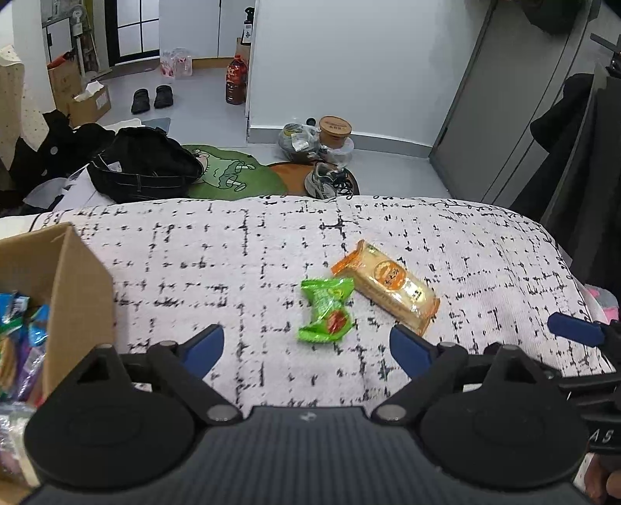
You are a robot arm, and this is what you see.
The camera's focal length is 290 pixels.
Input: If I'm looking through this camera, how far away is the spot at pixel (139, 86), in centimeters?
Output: 157.1 centimeters
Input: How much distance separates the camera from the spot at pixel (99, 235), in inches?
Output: 10.3 inches
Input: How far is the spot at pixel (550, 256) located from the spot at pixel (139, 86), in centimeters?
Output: 239.1 centimeters
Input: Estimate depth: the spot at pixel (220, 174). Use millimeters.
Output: 1036 millimeters
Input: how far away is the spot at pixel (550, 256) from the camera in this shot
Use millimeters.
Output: 309 millimeters
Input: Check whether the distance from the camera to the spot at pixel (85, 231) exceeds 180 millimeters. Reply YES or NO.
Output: YES
